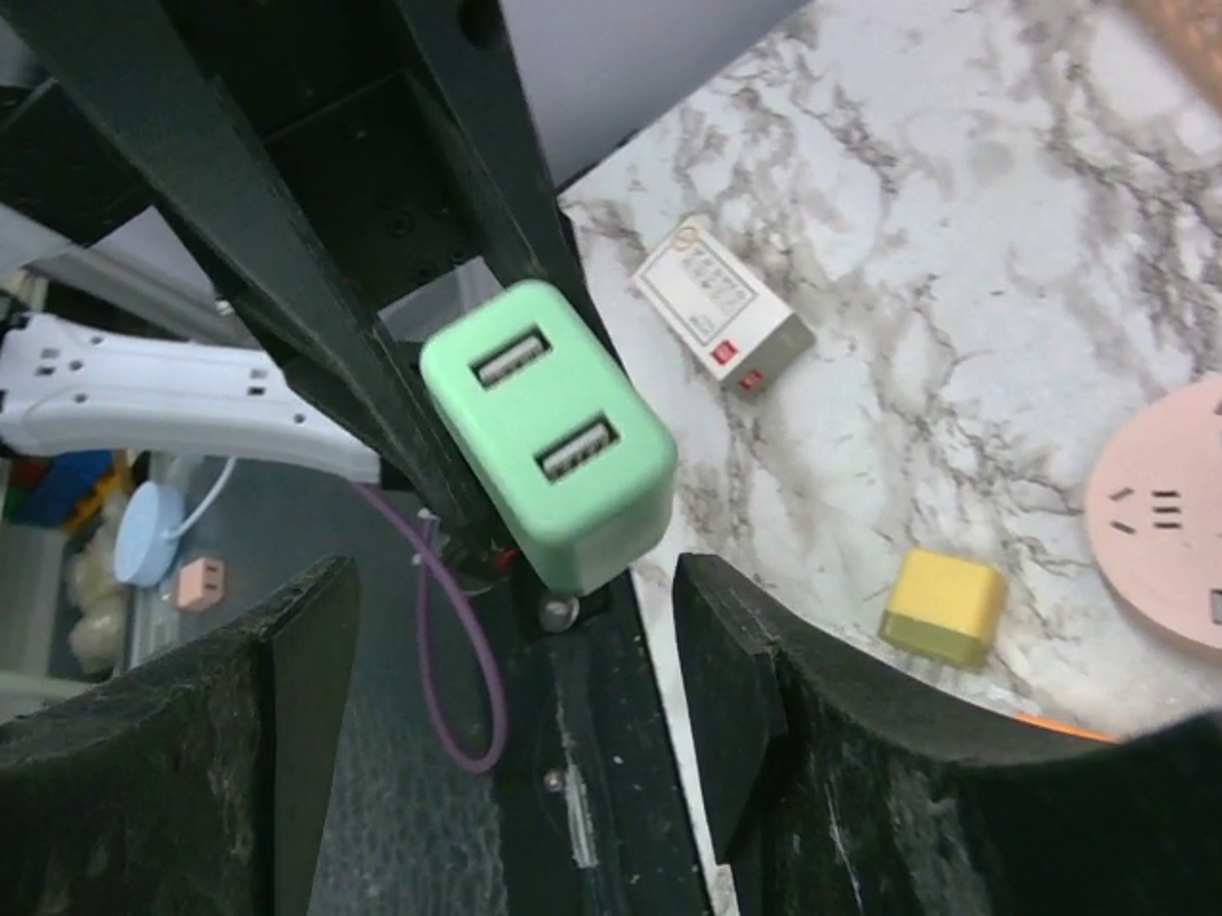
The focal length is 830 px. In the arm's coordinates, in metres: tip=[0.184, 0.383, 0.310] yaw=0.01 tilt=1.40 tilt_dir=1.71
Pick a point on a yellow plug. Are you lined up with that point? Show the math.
Yellow plug: pixel (947, 593)
Where the gripper would land if it went straight down: (519, 566)
Error right in the picture ≈ 0.021 m
Error up in the picture ≈ 0.060 m (measured parallel to the ground, though from here the point appears below the landing spot)
Picture right, in the arm's axes = (cos(yaw), sin(yaw)) = (cos(0.01), sin(0.01)) = (1.000, 0.010)
Picture up, in the arm's axes = (-sin(yaw), cos(yaw)) = (-0.010, 1.000)
Move = error right × picture right + error up × picture up = 0.021 × (1.000, 0.010) + 0.060 × (-0.010, 1.000) = (0.020, 0.060) m
Goal = tip + move = (0.184, 0.383) + (0.020, 0.060) = (0.204, 0.443) m
Length of the move = √(0.020² + 0.060²) = 0.063 m
Lined up (within 0.02 m)? 0.063 ≥ 0.02, so no
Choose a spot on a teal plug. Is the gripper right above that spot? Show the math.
Teal plug: pixel (565, 440)
Where the gripper would land if it went straight down: (519, 566)
Error right in the picture ≈ 0.027 m
Error up in the picture ≈ 0.006 m
Picture right, in the arm's axes = (cos(yaw), sin(yaw)) = (cos(0.01), sin(0.01)) = (1.000, 0.010)
Picture up, in the arm's axes = (-sin(yaw), cos(yaw)) = (-0.010, 1.000)
Move = error right × picture right + error up × picture up = 0.027 × (1.000, 0.010) + 0.006 × (-0.010, 1.000) = (0.027, 0.006) m
Goal = tip + move = (0.184, 0.383) + (0.027, 0.006) = (0.211, 0.389) m
Length of the move = √(0.027² + 0.006²) = 0.028 m
Lined up (within 0.02 m)? 0.028 ≥ 0.02, so no
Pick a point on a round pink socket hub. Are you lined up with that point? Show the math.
Round pink socket hub: pixel (1211, 505)
Where the gripper would land if it went straight down: (519, 566)
Error right in the picture ≈ 0.119 m
Error up in the picture ≈ 0.071 m
Picture right, in the arm's axes = (cos(yaw), sin(yaw)) = (cos(0.01), sin(0.01)) = (1.000, 0.010)
Picture up, in the arm's axes = (-sin(yaw), cos(yaw)) = (-0.010, 1.000)
Move = error right × picture right + error up × picture up = 0.119 × (1.000, 0.010) + 0.071 × (-0.010, 1.000) = (0.118, 0.072) m
Goal = tip + move = (0.184, 0.383) + (0.118, 0.072) = (0.302, 0.455) m
Length of the move = √(0.118² + 0.072²) = 0.138 m
Lined up (within 0.02 m)? 0.138 ≥ 0.02, so no
